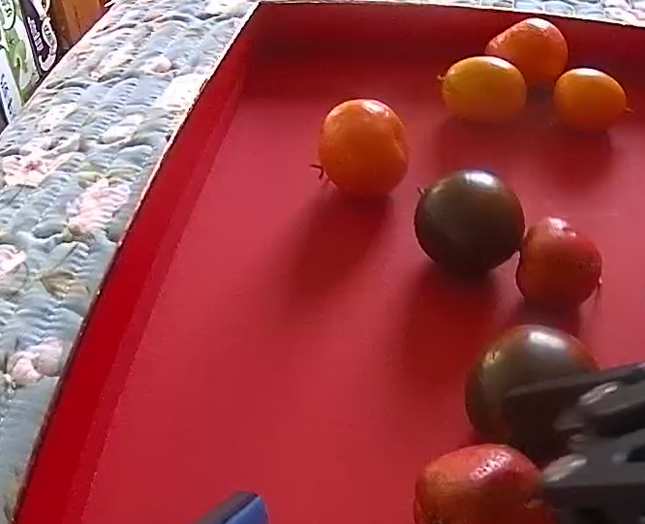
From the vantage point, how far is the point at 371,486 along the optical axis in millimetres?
205

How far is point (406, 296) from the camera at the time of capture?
0.257 meters

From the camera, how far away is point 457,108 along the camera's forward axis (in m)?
0.326

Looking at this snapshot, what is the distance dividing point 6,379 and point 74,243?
0.069 m

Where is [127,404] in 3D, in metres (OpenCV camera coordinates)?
(-0.066, 0.045, 0.233)

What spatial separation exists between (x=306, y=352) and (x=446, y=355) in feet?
0.154

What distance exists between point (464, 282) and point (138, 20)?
0.309 m

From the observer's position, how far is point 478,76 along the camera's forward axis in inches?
12.50

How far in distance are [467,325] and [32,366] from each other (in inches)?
6.09

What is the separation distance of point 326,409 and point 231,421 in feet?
0.100

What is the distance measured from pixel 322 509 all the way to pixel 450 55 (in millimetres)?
257

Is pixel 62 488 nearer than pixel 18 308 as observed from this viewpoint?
Yes

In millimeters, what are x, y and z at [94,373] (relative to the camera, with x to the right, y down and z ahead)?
(-72, 33, 219)

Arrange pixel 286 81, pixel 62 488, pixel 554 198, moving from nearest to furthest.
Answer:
pixel 62 488, pixel 554 198, pixel 286 81

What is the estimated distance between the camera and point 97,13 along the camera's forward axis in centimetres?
162.9

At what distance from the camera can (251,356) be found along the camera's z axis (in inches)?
9.56

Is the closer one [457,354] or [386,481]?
[386,481]

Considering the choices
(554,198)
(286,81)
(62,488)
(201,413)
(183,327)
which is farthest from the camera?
(286,81)

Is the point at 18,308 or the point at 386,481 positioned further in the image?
the point at 18,308

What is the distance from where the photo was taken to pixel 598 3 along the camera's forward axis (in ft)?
1.422

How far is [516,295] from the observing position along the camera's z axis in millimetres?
253

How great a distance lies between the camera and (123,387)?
237mm

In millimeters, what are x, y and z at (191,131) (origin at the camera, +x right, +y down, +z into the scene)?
(-56, -55, 298)
